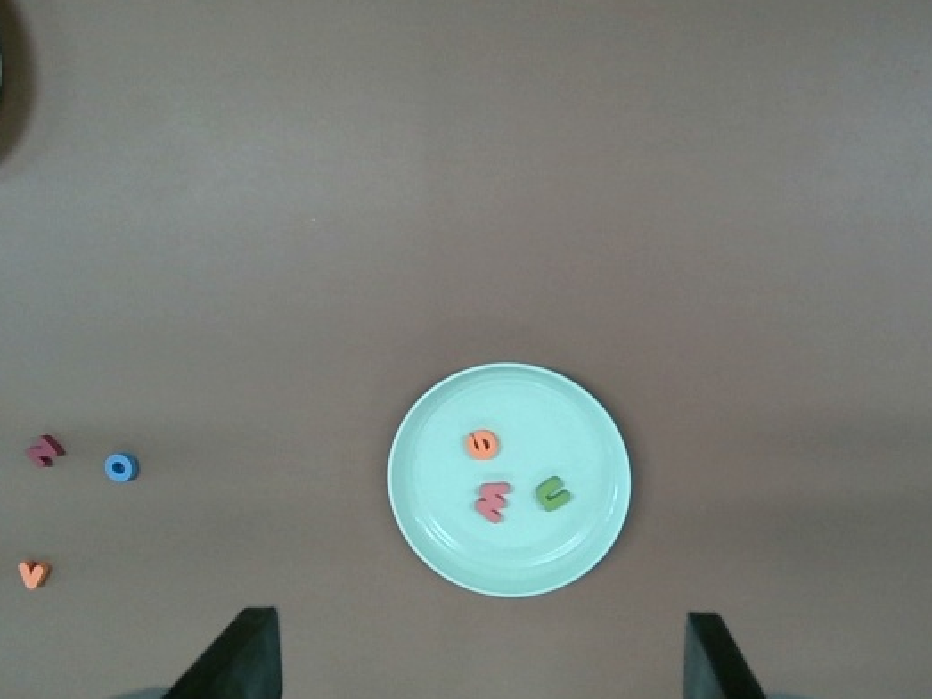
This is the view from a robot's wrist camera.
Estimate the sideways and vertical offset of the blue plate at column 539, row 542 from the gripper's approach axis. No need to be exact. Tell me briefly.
Shift 2 centimetres to the right and 13 centimetres down.

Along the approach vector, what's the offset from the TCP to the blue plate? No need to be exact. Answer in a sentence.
Ignoring sideways offset, the blue plate is ahead of the fingertips along the tool axis by 41 centimetres.

